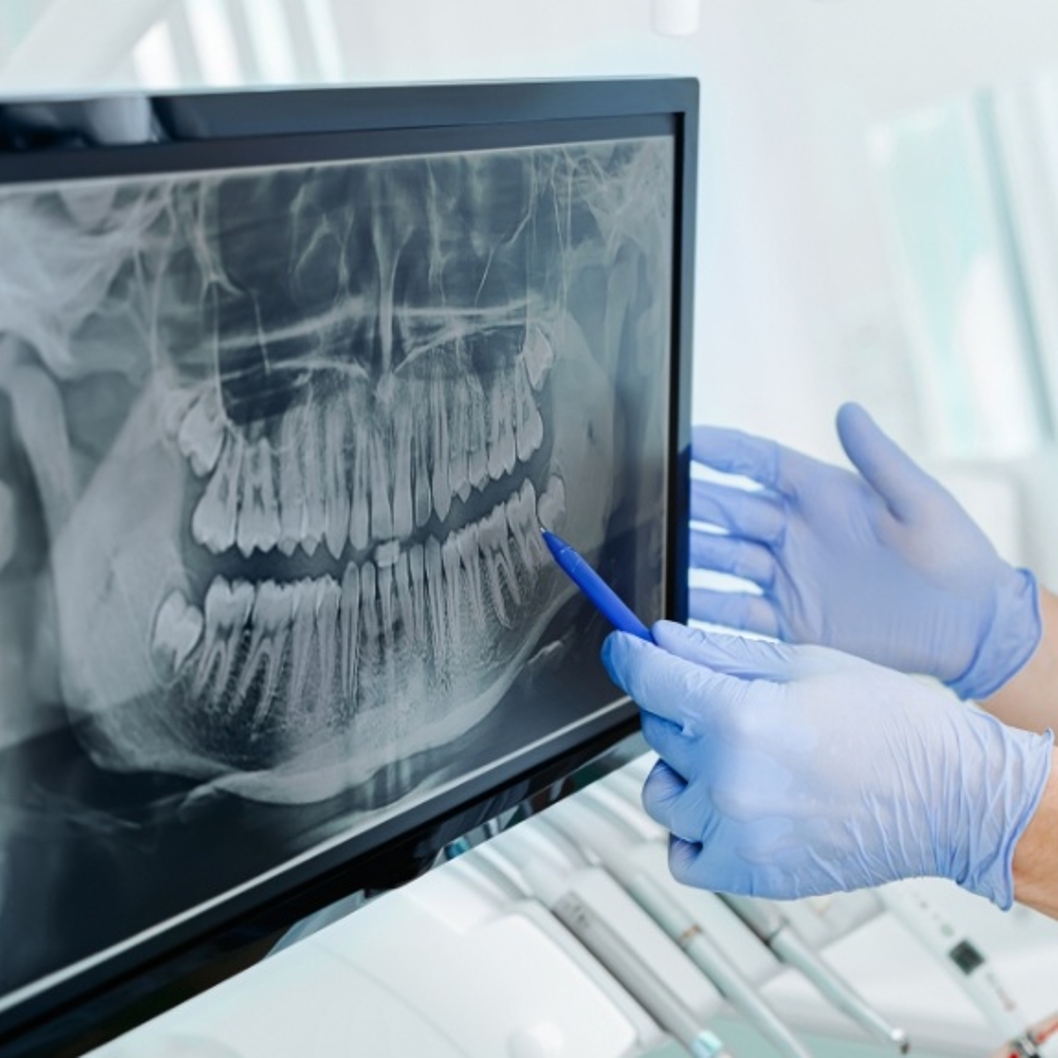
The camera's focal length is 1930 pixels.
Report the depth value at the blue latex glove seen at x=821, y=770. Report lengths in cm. That's 78.6 cm.
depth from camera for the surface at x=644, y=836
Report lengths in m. That's 0.983 m.
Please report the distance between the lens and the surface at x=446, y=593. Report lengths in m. Maybe 0.754 m.
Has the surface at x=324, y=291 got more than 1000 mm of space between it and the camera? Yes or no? No
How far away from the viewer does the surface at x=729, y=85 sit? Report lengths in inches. Close to 40.7 in.
